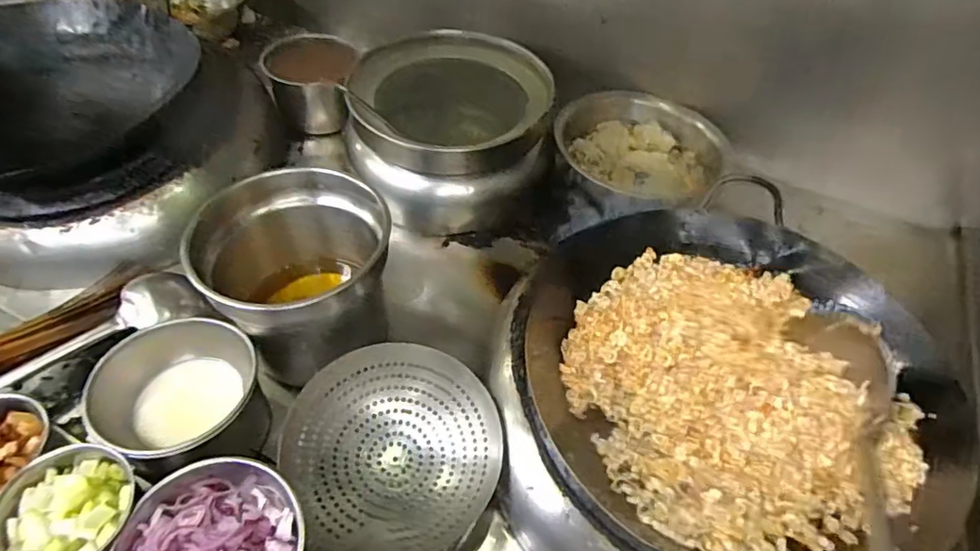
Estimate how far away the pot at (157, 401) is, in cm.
69.5
